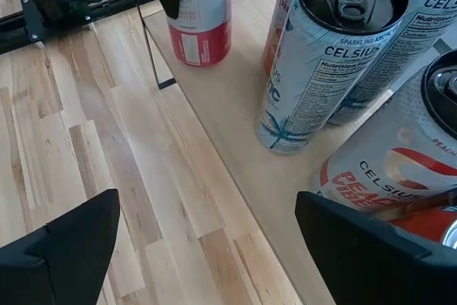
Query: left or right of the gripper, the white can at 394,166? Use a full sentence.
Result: Measured against the claw, the white can at 394,166 lies right.
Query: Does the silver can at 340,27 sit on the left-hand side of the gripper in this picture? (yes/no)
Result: No
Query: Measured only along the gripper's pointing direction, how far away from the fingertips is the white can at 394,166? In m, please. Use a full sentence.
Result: Counting only the direction the gripper points, the white can at 394,166 is ahead of the jaw tips by 0.041 meters.
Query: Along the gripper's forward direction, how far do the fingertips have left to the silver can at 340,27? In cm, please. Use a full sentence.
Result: The silver can at 340,27 lies ahead of the gripper tips, along the gripper axis, by 5.8 centimeters.
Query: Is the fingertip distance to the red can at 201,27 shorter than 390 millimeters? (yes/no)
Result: Yes
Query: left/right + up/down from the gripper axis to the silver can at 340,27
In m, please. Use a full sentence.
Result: To center the silver can at 340,27 on the tool axis, the gripper moves 0.066 meters to the right and 0.065 meters up.
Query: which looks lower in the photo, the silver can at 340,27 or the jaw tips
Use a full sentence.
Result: In the photo, the jaw tips appear lower than the silver can at 340,27.
